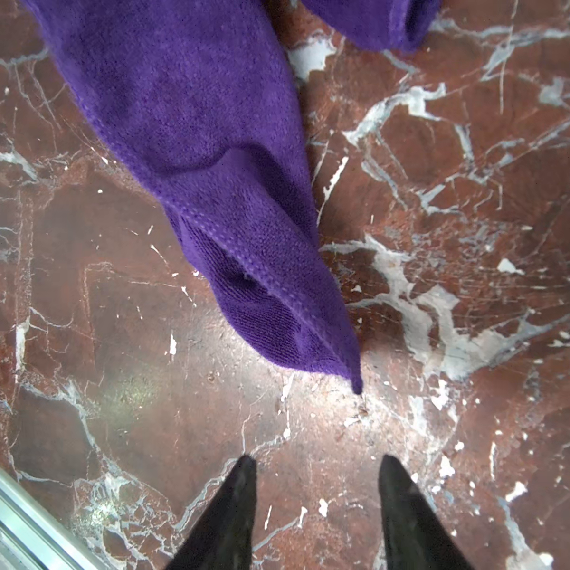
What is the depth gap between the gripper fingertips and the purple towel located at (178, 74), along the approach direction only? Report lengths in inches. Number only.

3.7

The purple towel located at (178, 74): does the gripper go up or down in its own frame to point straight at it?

up

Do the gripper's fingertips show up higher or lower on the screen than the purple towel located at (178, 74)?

lower

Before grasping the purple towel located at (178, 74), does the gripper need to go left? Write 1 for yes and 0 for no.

1

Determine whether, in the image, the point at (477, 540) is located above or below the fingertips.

below

